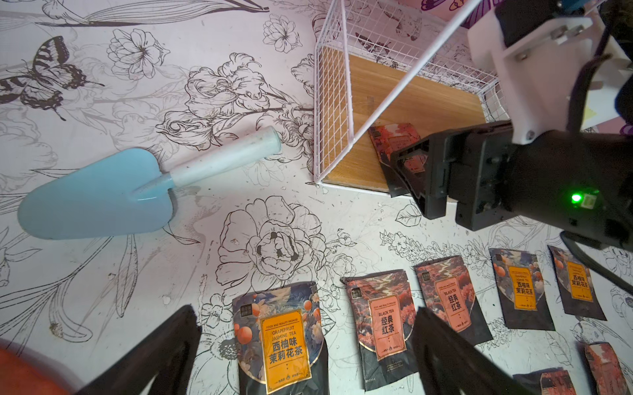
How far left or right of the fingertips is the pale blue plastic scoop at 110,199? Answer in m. left 0.16
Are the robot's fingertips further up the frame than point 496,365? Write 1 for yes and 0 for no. 1
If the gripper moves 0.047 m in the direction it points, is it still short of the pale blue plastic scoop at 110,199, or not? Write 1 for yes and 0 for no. 1
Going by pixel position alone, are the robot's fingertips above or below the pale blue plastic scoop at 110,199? below
